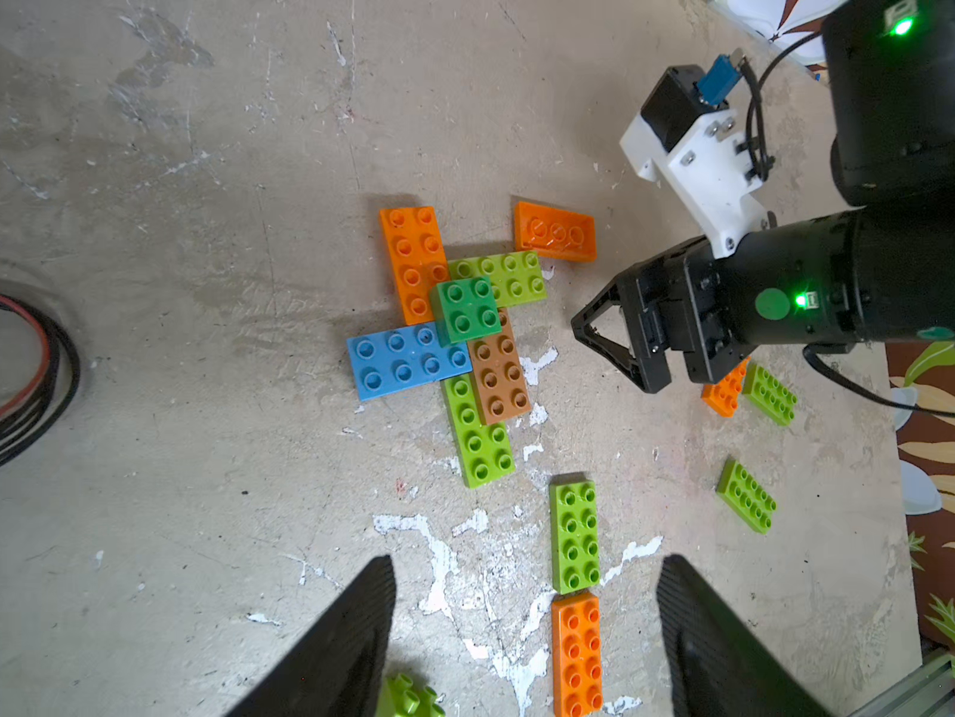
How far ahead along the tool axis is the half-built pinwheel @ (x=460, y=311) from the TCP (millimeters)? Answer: 144
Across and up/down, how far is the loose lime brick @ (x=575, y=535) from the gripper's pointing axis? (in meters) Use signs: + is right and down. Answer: [0.029, 0.135]
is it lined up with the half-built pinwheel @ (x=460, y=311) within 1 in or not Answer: No.
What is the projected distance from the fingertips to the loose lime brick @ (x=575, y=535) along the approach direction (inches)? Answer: 4.9
